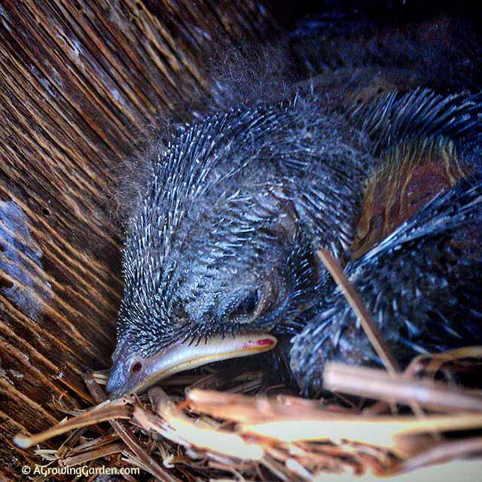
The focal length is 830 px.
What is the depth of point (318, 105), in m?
0.099
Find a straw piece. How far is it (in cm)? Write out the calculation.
Location: (360, 311)
Endpoints: (322, 249), (396, 371)
Apparent span = sqrt((396 - 322)^2 + (371 - 249)^2) = 143 px
Physical span: about 1.3 cm
Distance = focal length * physical span / apparent span = 830 * 1.3 / 143 = 7.5 cm
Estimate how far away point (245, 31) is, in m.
0.106
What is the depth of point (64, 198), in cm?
9.8
